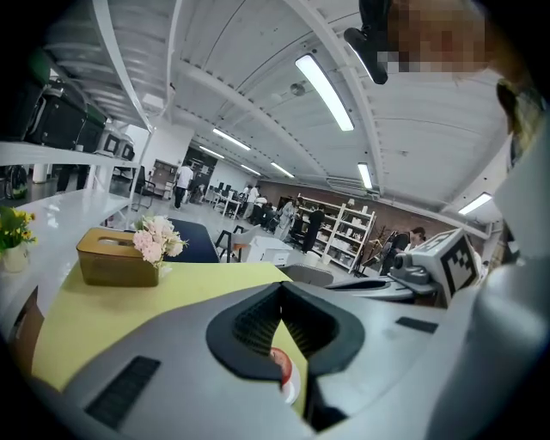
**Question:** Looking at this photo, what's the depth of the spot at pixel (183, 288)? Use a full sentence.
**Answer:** The spot at pixel (183, 288) sits 1.0 feet from the camera.

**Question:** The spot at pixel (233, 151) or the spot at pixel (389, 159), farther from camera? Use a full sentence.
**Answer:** For the spot at pixel (233, 151) versus the spot at pixel (389, 159), the deeper object is the spot at pixel (233, 151).

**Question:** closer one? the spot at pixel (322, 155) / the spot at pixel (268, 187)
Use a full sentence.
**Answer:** Looking at the spot at pixel (322, 155) and the spot at pixel (268, 187), what sits nearer the lens is the spot at pixel (322, 155).

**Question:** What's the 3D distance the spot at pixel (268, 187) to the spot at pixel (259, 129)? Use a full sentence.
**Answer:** The segment joining the spot at pixel (268, 187) and the spot at pixel (259, 129) has a length of 9.5 feet.

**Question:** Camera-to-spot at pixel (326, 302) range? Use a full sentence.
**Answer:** In camera coordinates, the spot at pixel (326, 302) has a depth of 0.2 feet.

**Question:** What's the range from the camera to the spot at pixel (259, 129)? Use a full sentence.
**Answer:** In camera coordinates, the spot at pixel (259, 129) has a depth of 10.0 feet.

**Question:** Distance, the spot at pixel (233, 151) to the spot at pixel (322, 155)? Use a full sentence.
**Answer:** A string stretched from the spot at pixel (233, 151) to the spot at pixel (322, 155) would measure 12.2 feet.

